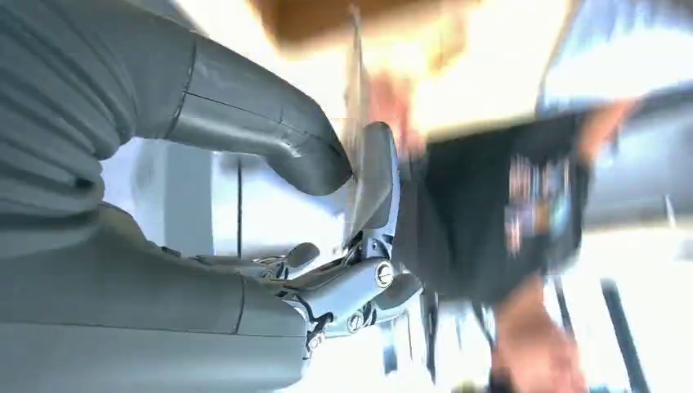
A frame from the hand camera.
### Work out how far the surface at [340, 23] is from the surface at [419, 20]. Report lengths in cm. Reply in plain English.
The 3D distance between the surface at [340, 23] and the surface at [419, 20] comes to 4.7 cm.

### how far is it the surface at [285, 47] to the surface at [390, 25]
Report lengths in cm. Reply in plain English.
The surface at [285, 47] and the surface at [390, 25] are 6.4 cm apart.

### Please report the distance between the lens and the surface at [290, 25]. Report lengths in cm. Reply in plain English.
Relative to the camera, the surface at [290, 25] sits at a depth of 22.0 cm.

